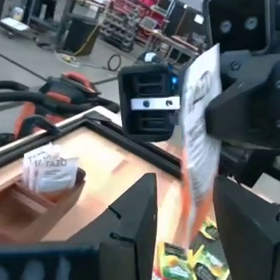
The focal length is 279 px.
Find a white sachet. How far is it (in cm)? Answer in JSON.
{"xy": [53, 170], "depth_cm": 41.4}
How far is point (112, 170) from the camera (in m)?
0.609
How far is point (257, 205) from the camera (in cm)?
7.9
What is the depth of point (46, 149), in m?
0.422
